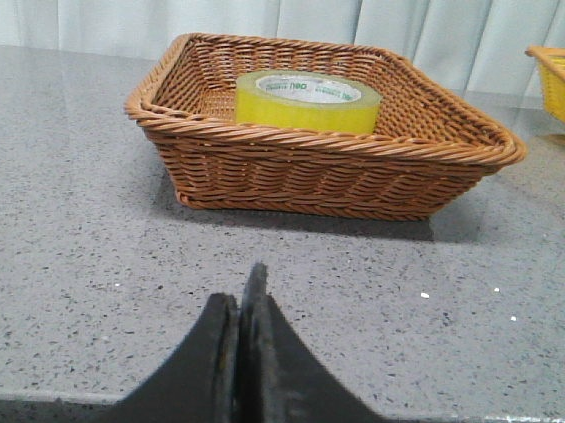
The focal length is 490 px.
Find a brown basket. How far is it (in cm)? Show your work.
Pixel: (325, 170)
Edges: (130, 117), (518, 138)
Size in pixels = √((518 - 130)² + (138 - 117)²) = 389 px
True size ≈ 23.0 cm
Distance = focal length · true size / size in pixels = 490 · 23.0 / 389 = 29.0 cm
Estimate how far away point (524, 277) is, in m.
0.284
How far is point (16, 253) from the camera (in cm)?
25.8
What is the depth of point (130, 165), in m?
0.376
